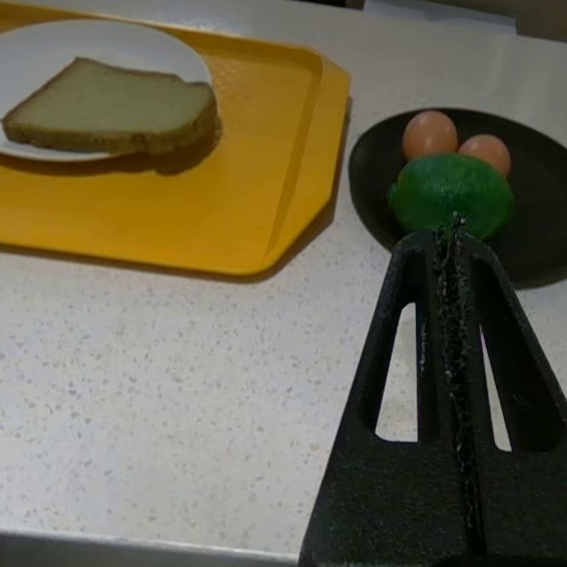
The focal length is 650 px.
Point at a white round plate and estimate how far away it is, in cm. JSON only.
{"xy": [13, 60], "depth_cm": 53.0}
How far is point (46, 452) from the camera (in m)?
0.33
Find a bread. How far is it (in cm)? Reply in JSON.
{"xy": [107, 108], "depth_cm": 48.8}
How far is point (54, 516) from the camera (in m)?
0.31
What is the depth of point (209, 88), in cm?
50.9
